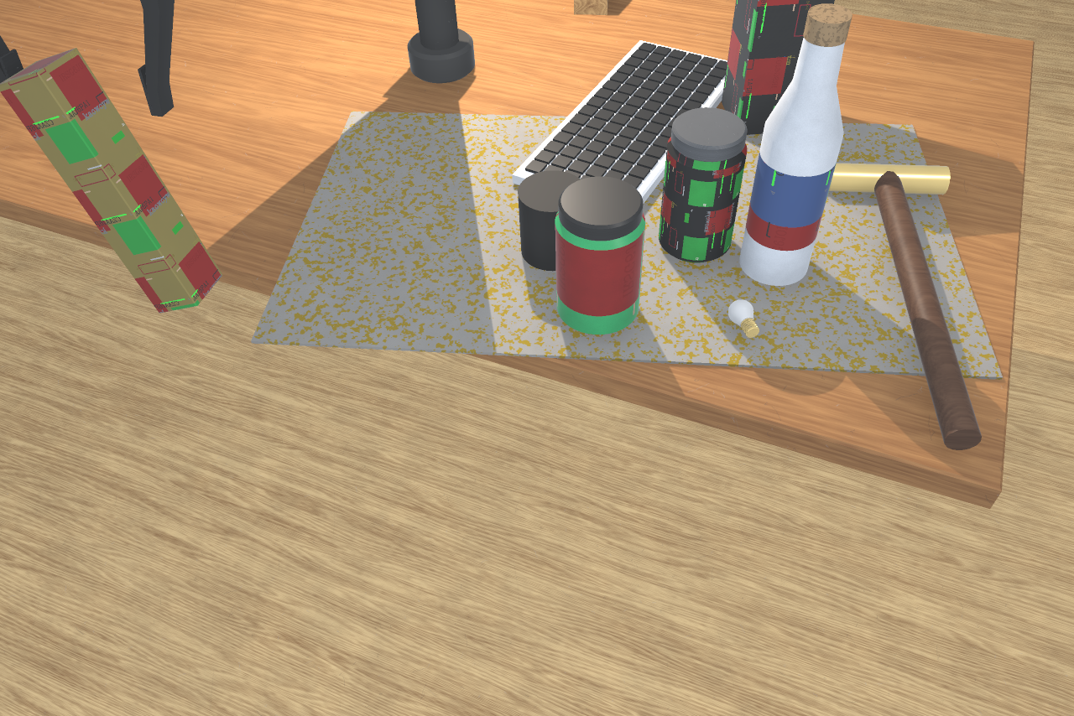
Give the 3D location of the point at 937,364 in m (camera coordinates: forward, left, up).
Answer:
(0.654, -0.304, -0.005)

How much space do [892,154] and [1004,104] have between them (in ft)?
0.571

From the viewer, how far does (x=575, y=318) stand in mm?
705

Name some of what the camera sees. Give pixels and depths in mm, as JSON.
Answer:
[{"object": "hammer", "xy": [919, 286], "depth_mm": 710}, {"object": "box", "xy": [112, 179], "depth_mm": 591}]

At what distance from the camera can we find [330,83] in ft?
3.322

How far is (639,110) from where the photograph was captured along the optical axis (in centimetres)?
91.7

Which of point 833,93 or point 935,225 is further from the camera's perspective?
point 935,225

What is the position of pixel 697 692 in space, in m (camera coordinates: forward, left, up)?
(1.170, -0.218, -0.456)

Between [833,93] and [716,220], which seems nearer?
[833,93]

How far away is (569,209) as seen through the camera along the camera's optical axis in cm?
64.6

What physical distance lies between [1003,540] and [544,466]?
713mm

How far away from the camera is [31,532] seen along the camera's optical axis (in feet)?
4.509

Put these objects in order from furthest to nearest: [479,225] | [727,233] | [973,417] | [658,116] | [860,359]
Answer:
[658,116]
[479,225]
[727,233]
[860,359]
[973,417]

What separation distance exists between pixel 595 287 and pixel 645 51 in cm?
45.3

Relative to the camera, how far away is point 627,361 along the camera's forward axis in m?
0.701

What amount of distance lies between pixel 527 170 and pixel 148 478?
0.950 metres

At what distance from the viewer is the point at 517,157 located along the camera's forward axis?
89.5 cm

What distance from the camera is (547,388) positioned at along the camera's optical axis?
60.80 inches
